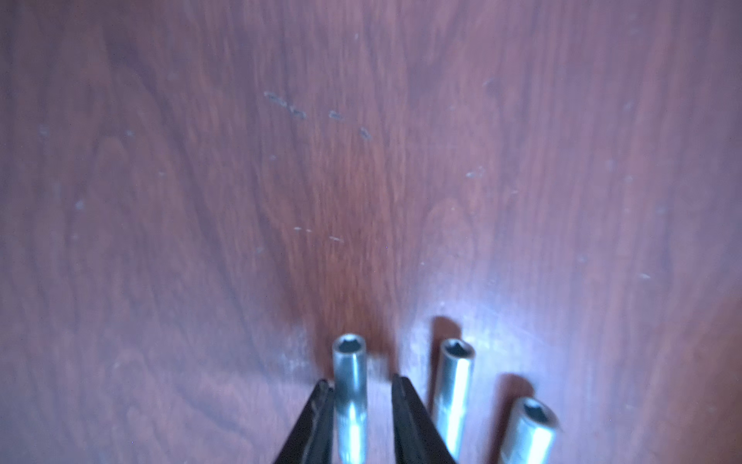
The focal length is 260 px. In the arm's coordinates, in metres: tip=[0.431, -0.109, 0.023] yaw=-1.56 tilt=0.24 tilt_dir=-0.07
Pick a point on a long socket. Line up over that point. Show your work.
Long socket: at (457, 352)
Spot straight below the gripper: (367, 381)
Error right in the image ≈ 0.032 m
Error up in the image ≈ 0.012 m
Image right, in the arm's axes = (cos(yaw), sin(yaw)) = (cos(-1.56), sin(-1.56)) = (0.011, -1.000)
Image up, in the arm's axes = (-sin(yaw), cos(yaw)) = (1.000, 0.011)
Move = error right × image right + error up × image up = 0.032 × (0.011, -1.000) + 0.012 × (1.000, 0.011) = (0.012, -0.032) m
Target = tip + move = (0.431, -0.109) + (0.012, -0.032) = (0.443, -0.141) m
Length of the move = √(0.012² + (-0.032)²) = 0.034 m
Lined up before the move (within 0.02 m)? 0.034 ≥ 0.02, so no
